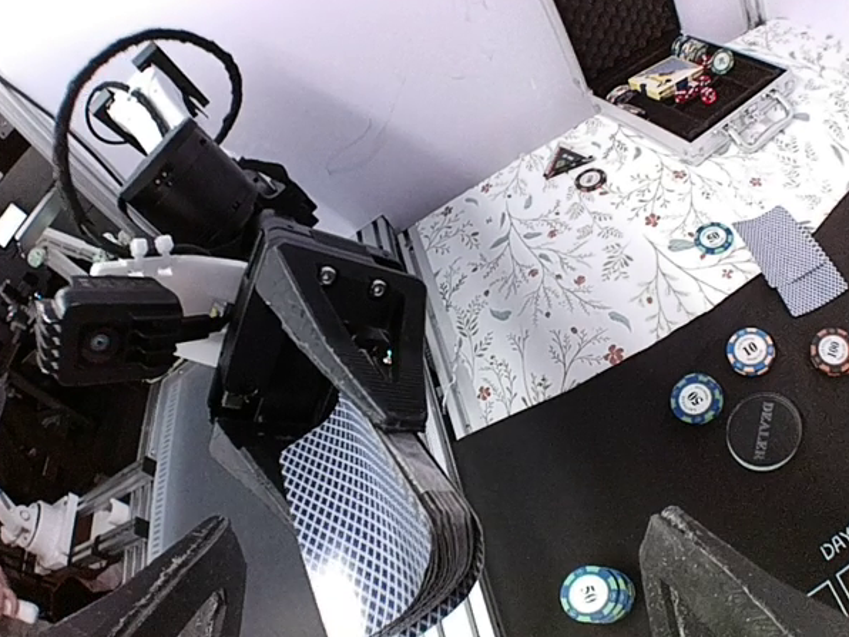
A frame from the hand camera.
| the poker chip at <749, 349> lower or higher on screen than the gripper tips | Higher. |
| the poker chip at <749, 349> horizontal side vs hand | Right. |
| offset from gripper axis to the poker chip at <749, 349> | 25 cm to the right, 9 cm down. |
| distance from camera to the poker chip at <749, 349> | 33 cm. |
